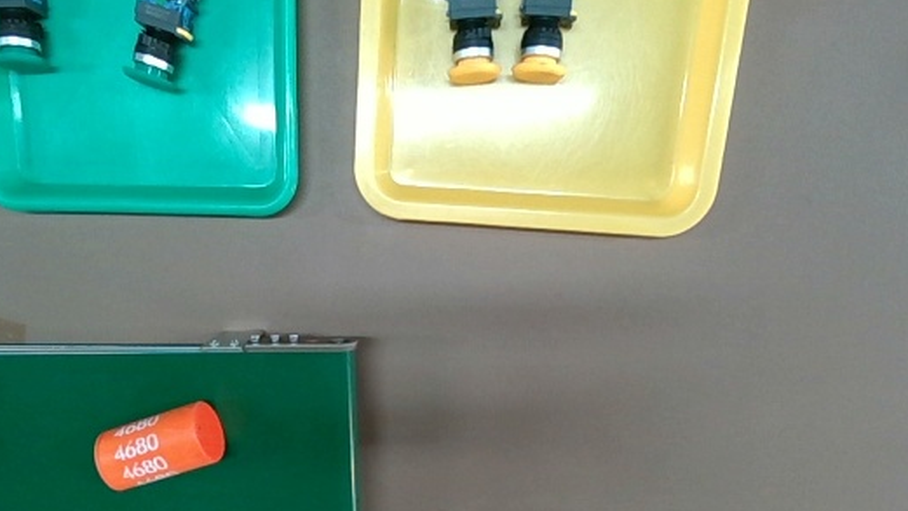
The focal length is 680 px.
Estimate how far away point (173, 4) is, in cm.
48.0
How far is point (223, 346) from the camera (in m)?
0.504
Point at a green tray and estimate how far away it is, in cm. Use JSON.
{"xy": [74, 136], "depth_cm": 53.3}
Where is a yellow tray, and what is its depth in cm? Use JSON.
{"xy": [612, 149], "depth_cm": 51.2}
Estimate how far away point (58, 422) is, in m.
0.517
